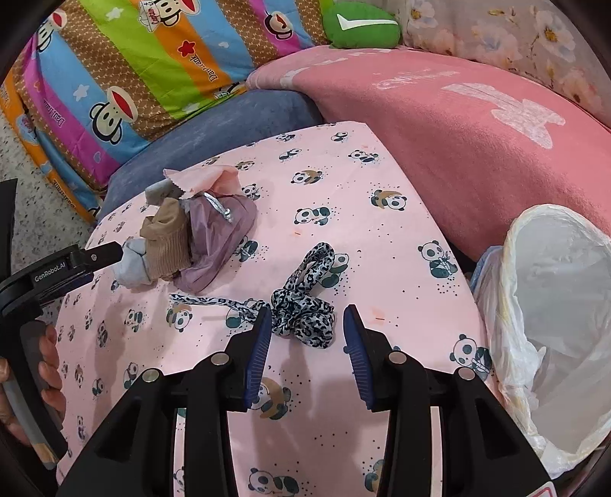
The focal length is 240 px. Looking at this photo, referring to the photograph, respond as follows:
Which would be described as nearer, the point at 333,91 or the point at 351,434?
the point at 351,434

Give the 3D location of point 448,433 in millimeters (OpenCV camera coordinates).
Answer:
(47, 59, 52)

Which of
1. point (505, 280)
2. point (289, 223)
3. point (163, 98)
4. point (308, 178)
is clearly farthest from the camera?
point (163, 98)

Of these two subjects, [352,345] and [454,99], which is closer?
[352,345]

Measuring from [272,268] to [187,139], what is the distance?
61.2 centimetres

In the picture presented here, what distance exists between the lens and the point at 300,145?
32.2cm

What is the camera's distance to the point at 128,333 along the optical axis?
197 mm

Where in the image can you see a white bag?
[553,306]

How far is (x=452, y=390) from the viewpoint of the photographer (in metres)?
0.06

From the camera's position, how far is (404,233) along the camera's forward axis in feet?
0.62

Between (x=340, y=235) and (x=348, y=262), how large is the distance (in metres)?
0.03

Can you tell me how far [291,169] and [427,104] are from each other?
0.23 meters

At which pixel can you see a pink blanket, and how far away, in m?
(458, 126), 0.237 m

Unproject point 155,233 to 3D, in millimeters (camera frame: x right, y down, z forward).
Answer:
(-126, -20, 167)

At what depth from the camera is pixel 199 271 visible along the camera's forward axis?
185 millimetres

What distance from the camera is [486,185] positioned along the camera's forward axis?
24.7 centimetres

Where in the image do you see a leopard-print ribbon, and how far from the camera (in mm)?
[301,310], 152 mm

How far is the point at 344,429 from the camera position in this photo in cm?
11.5

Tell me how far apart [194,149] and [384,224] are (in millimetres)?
538

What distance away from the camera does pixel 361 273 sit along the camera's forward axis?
0.583 ft
